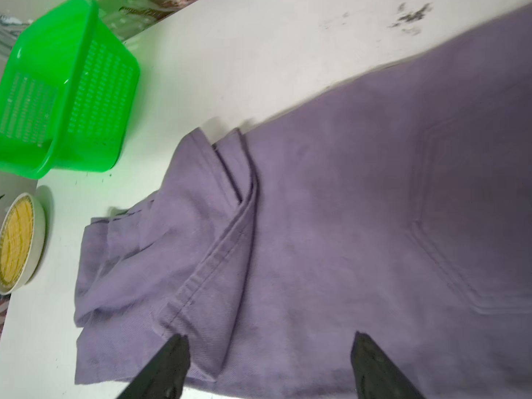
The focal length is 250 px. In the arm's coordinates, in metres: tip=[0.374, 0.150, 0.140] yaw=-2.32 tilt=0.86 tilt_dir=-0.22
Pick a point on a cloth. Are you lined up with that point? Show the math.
Cloth: at (375, 216)
Going straight down, the gripper lands at: (345, 311)
Error right in the picture ≈ 0.028 m
Error up in the picture ≈ 0.068 m
Picture right, in the arm's axes = (cos(yaw), sin(yaw)) = (cos(-2.32), sin(-2.32)) = (-0.681, -0.732)
Picture up, in the arm's axes = (-sin(yaw), cos(yaw)) = (0.732, -0.681)
Move = error right * picture right + error up * picture up = 0.028 * (-0.681, -0.732) + 0.068 * (0.732, -0.681) = (0.031, -0.067) m
Goal = tip + move = (0.374, 0.150) + (0.031, -0.067) = (0.405, 0.083) m
Length of the move = sqrt(0.031^2 + (-0.067)^2) = 0.074 m
Lined up (within 0.02 m)? 0.074 >= 0.02, so no
